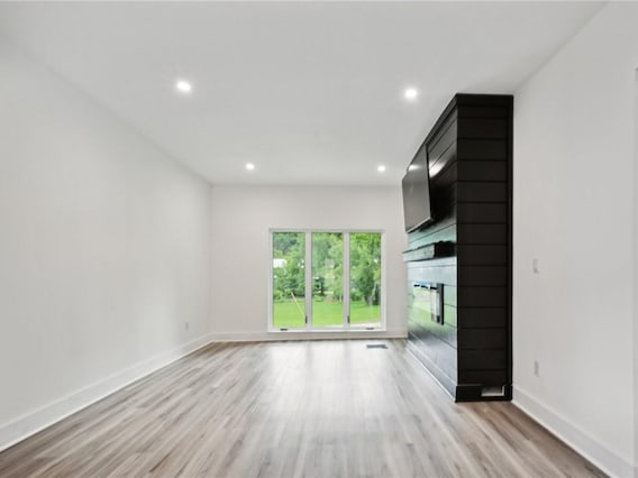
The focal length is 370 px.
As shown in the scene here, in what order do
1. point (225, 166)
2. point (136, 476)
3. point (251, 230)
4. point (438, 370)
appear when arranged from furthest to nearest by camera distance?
point (251, 230)
point (225, 166)
point (438, 370)
point (136, 476)

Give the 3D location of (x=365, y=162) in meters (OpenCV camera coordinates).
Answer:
(0.65, -1.08, 5.18)

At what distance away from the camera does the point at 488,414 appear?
2.90 meters

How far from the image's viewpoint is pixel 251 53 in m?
2.59

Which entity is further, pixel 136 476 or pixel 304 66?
pixel 304 66

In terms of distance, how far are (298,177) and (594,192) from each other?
4424 mm

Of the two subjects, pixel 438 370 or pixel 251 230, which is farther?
pixel 251 230

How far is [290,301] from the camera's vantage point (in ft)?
21.9

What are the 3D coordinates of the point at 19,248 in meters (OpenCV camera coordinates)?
(-2.03, 0.06, 2.54)

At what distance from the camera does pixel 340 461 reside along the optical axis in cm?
222

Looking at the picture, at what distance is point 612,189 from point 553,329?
1.06 meters

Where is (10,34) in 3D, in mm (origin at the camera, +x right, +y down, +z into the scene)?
(-1976, -1315, 2409)

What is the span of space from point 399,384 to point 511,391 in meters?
1.04

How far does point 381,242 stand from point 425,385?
3.31m

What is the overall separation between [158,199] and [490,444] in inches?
166

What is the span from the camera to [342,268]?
21.9ft

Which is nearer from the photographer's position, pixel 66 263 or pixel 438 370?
pixel 66 263

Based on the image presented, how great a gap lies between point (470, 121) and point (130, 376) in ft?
13.6

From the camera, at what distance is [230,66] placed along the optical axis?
277 centimetres

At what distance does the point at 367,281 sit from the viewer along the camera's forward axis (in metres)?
6.70

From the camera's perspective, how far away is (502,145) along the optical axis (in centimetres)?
328

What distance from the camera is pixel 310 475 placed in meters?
2.08

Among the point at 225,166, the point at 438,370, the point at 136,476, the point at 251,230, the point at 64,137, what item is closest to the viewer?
the point at 136,476
